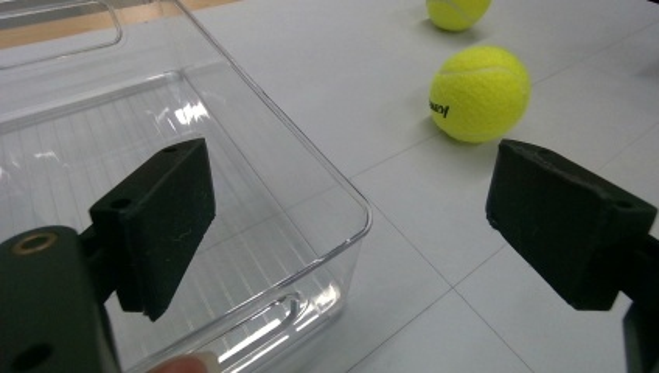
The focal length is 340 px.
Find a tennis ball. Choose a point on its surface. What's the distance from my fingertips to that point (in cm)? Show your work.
Where the fingertips would meet: pixel (344, 171), depth ≈ 10.8 cm
Tennis ball: pixel (481, 81), depth ≈ 21.3 cm
Ahead = object depth - fingertip depth = 21.3 - 10.8 = 10.5 cm
Right of the fingertips ≈ 9.1 cm
Down from the fingertips ≈ -6.2 cm
Straight-line distance = √(ahead² + right² + down²) = √(10.5² + 9.1² + (-6.2)²) = 15.2 cm
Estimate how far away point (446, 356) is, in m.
0.157
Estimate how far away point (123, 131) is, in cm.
24.4
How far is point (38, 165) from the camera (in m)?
0.218
